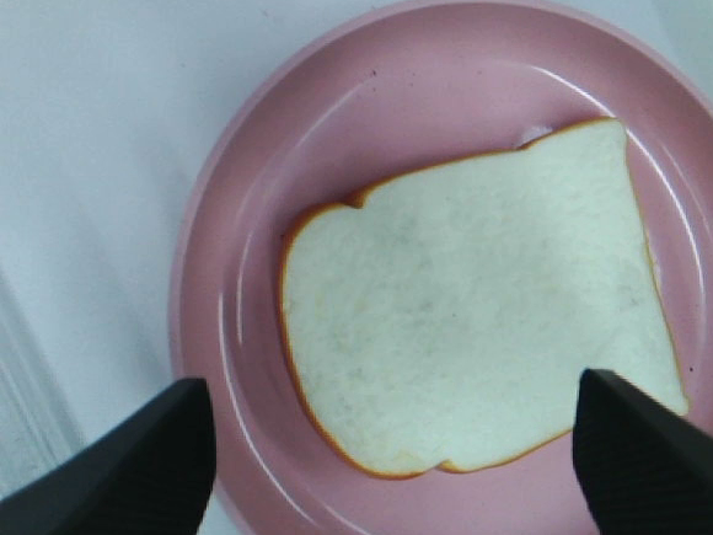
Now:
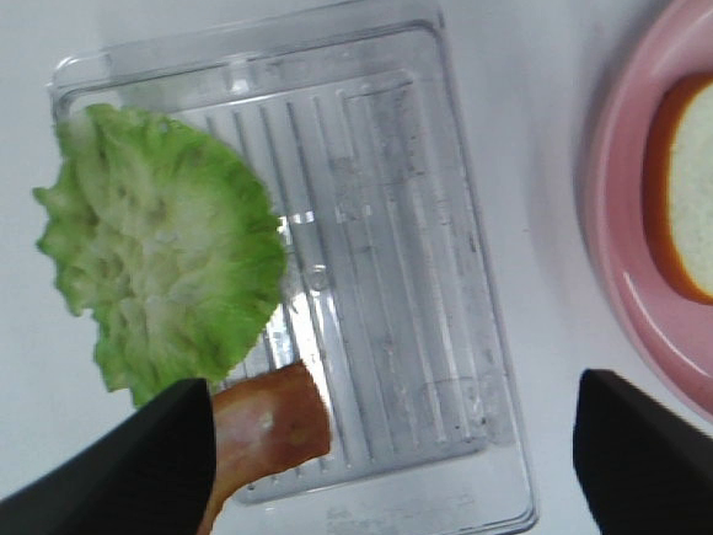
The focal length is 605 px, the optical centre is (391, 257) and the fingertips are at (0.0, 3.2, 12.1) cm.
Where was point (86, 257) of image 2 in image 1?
out of view
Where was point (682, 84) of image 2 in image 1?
[294, 223]
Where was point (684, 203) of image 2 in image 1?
[316, 370]
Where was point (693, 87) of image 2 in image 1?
[295, 228]
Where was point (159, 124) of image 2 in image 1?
out of view
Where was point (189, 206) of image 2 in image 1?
out of view
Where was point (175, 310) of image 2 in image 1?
out of view
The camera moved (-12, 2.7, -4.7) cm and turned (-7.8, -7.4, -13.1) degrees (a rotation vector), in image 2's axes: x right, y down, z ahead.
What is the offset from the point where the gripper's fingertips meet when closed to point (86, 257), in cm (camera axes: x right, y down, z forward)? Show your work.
Same point in image 1: out of view, so can't triangulate
Estimated depth ≈ 18.9 cm
Right of the camera = (x − centre x) × depth / focal length = (86 − 391) × 18.9 / 605 = -9.5 cm
Down from the camera = (y − centre y) × depth / focal length = (257 − 257) × 18.9 / 605 = 0.0 cm
Offset = (right, down, depth) − fingertips = (-9.5, 0.0, 18.9) − (0.0, 3.2, 12.1) = (-9.5, -3.2, 6.8) cm
Between the fingers? no
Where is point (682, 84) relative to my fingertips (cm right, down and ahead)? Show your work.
Same point in image 1: (294, 223)
Lens distortion: small
With the camera's turn undone = (294, 223) rotated by (7.8, 7.4, 13.1) degrees = (391, 128)
Disparity in x = 391 − 682 = -291 px
Pixels from centre = 391 − 391 = 0 px
Depth = (focal length × move right − pixels from centre × move ahead) / disparity = (605 × (-12) − 0 × (-4.7)) / (-291) = (-7260 − 0) / (-291) = -7260 / (-291) = 24.9 cm
Right of the camera = (x − centre x) × depth / focal length = (682 − 391) × 24.9 / 605 = 12.0 cm
Down from the camera = (y − centre y) × depth / focal length = (84 − 257) × 24.9 / 605 = -7.1 cm
Offset = (right, down, depth) − fingertips = (12.0, -7.1, 24.9) − (0.0, 3.2, 12.1) = (12.0, -10.3, 12.8) cm
Between the fingers? no
